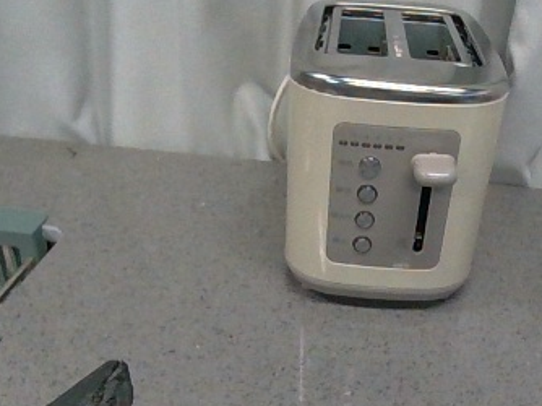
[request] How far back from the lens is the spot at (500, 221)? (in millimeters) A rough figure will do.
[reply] ~628 mm
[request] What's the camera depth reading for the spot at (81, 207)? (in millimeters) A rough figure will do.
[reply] ~648 mm
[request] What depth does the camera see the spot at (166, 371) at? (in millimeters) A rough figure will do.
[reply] ~438 mm
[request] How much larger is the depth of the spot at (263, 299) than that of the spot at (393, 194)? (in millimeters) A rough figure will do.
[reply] ~71 mm
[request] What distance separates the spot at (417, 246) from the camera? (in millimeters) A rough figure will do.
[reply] ~458 mm
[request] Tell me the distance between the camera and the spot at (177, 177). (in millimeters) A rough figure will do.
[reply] ~707 mm
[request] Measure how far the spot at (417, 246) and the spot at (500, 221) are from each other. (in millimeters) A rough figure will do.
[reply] ~210 mm
